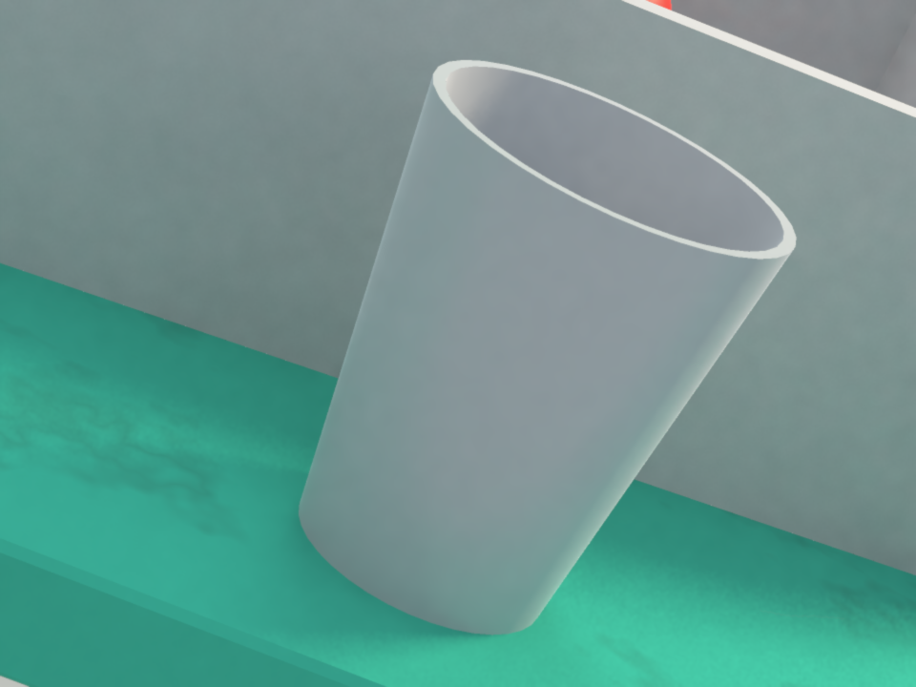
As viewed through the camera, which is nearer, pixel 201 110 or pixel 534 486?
pixel 534 486

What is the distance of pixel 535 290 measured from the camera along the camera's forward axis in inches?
21.89

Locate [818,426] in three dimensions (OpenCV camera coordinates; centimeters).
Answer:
(9.7, 2.2, 72.2)

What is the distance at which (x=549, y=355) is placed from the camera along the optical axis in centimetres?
56.2

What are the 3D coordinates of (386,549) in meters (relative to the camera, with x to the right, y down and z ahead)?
(-0.016, 0.045, 0.590)

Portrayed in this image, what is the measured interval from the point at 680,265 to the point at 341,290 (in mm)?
153

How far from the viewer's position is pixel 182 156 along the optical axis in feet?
2.180

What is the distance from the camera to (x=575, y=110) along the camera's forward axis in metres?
0.624

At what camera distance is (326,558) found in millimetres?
601

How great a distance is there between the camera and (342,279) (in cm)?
68.5

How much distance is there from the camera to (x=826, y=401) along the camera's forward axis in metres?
0.719

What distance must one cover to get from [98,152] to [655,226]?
14.0cm

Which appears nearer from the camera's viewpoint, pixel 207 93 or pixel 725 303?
pixel 725 303

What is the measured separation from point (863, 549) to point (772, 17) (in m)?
0.298

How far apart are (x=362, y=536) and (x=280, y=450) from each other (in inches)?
2.22

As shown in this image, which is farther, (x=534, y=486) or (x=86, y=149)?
(x=86, y=149)

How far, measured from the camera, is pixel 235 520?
23.59 inches
